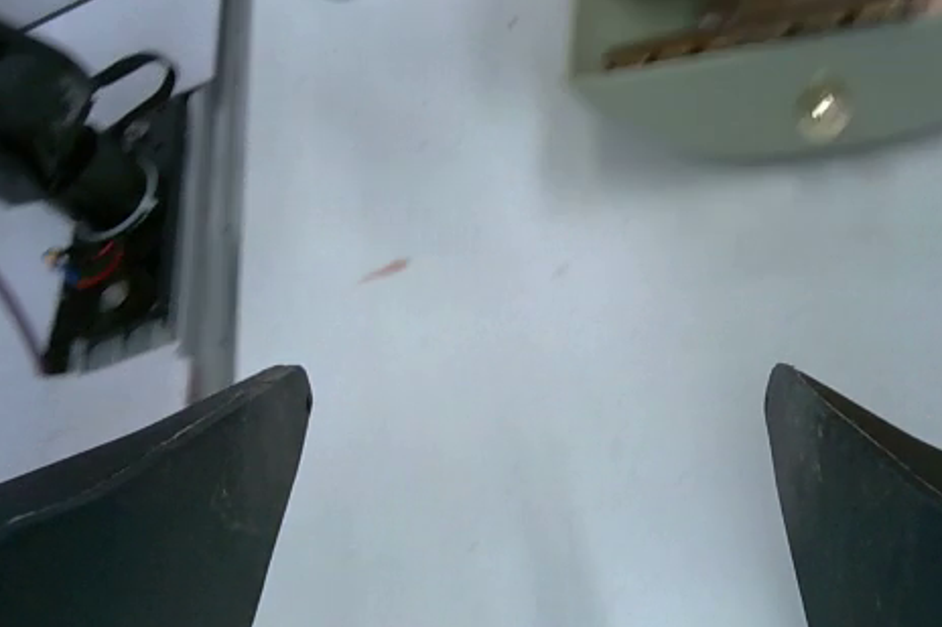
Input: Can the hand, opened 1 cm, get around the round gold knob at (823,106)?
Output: No.
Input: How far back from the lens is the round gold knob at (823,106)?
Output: 33.8 cm.
